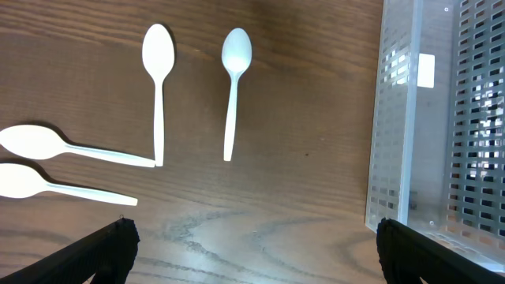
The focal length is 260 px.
Query: What's the remaining forward stroke to the white plastic spoon seen at (21, 181)? [cm] Digits only.
Result: 16.9
Query: What's the remaining forward stroke to the container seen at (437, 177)? [cm] Digits only.
Result: 21.2
Query: Camera view: the white plastic spoon seen at (21, 181) left or right of the gripper?
Result: left
Query: how much do we shift the wrist sideways to center the fingers on the container
[cm] Digits only. Use signs: + is left.
Result: -24.3
